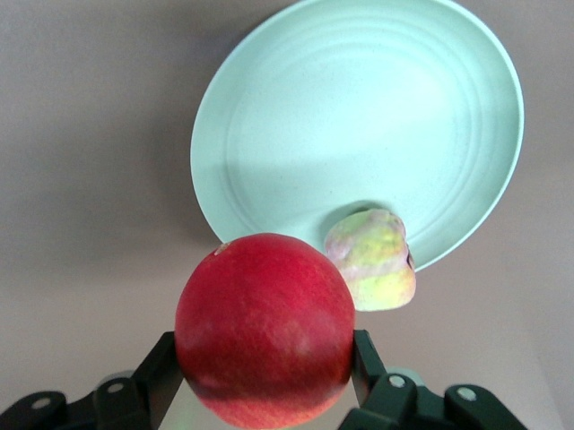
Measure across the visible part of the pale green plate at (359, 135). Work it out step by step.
True size ~ 21.3 cm
Opposite edges: (202, 100), (520, 148)
Size in the image = sqrt((520 - 202)**2 + (148 - 100)**2) = 322 px
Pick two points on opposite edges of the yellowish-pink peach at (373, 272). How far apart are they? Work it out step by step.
True size ~ 7.3 cm
Opposite edges: (358, 213), (383, 310)
Size in the image = sqrt((383 - 358)**2 + (310 - 213)**2) = 100 px
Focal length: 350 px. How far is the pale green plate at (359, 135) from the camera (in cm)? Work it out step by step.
Depth = focal length * true size / size in the image = 350 * 21.3 / 322 = 23.2 cm
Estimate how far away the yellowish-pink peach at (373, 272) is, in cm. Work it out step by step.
Depth = focal length * true size / size in the image = 350 * 7.3 / 100 = 25.6 cm
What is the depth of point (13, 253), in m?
0.303
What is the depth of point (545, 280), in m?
0.346
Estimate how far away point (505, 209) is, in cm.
29.2
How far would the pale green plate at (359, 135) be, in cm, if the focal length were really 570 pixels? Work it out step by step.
Depth = focal length * true size / size in the image = 570 * 21.3 / 322 = 37.7 cm
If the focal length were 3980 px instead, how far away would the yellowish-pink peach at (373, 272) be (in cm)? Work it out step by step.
Depth = focal length * true size / size in the image = 3980 * 7.3 / 100 = 290.5 cm
